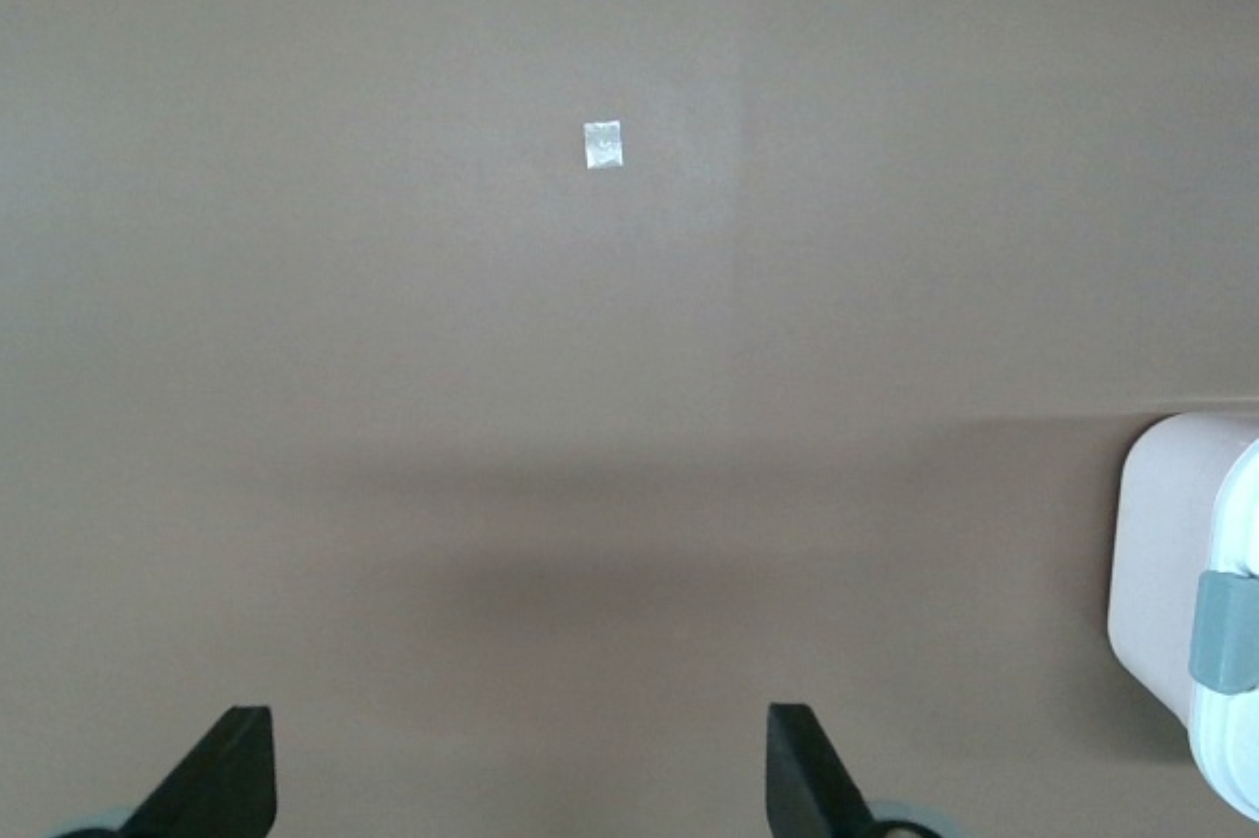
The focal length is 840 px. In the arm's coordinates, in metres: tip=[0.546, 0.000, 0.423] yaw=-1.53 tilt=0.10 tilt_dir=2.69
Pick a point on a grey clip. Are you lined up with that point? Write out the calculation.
Grey clip: at (1227, 599)
Going straight down, the gripper lands at: (589, 392)
Error right in the image ≈ 0.339 m
Error up in the image ≈ -0.093 m
Image right, in the arm's axes = (cos(yaw), sin(yaw)) = (cos(-1.53), sin(-1.53)) = (0.041, -0.999)
Image up, in the arm's axes = (-sin(yaw), cos(yaw)) = (0.999, 0.041)
Move = error right * image right + error up * image up = 0.339 * (0.041, -0.999) + (-0.093) * (0.999, 0.041) = (-0.079, -0.342) m
New position = tip + move = (0.546, 0.000) + (-0.079, -0.342) = (0.467, -0.342) m
Distance to move = sqrt((-0.079)^2 + (-0.342)^2) = 0.351 m
Lined up (within 0.02 m)? 0.351 >= 0.02, so no
